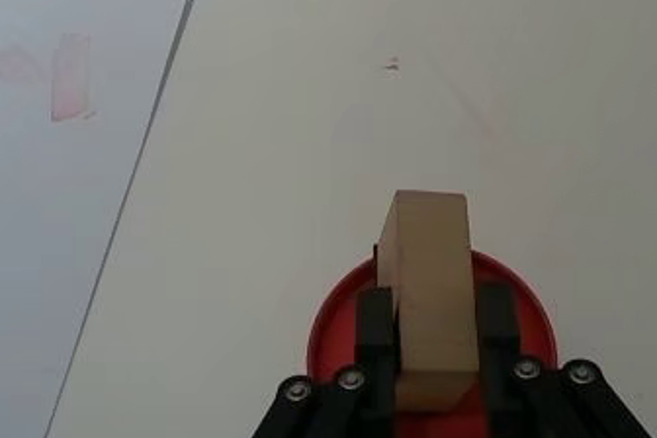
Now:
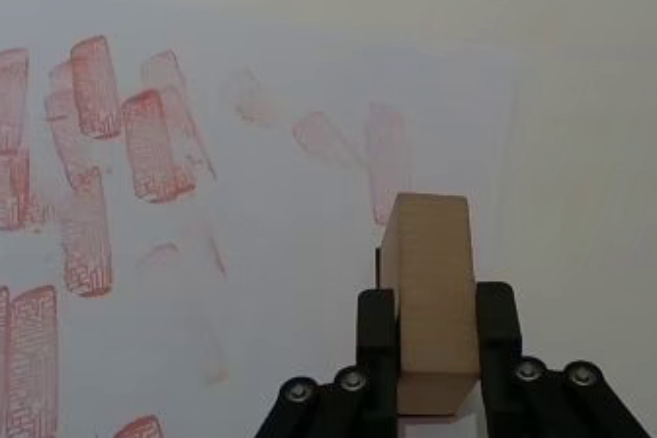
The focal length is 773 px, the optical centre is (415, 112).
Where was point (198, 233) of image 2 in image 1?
out of view
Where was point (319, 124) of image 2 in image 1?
[14, 55]
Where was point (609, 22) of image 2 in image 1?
out of view
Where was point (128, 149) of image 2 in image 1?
out of view
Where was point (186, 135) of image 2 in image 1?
out of view
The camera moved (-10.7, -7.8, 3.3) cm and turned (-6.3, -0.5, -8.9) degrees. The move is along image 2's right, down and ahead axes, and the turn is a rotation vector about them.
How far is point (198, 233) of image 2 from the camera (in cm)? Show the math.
Same point in image 1: out of view, so can't triangulate
Depth by eye ≈ 22.1 cm
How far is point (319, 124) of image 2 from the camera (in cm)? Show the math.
Same point in image 1: (14, 55)
Lens distortion: small
Corrected for the turn = (14, 55) rotated by (6.3, 0.5, 8.9) degrees = (36, -93)
Shift in x = 36 - 319 = -283 px
Pixels from centre = 36 - 415 = -379 px
Depth = (focal length · move right - pixels from centre · move ahead) / shift = (773 · (-10.7) - (-379) · 3.3) / (-283) = (-8271.1 - (-1250.7)) / (-283) = -7020.4 / (-283) = 24.8 cm
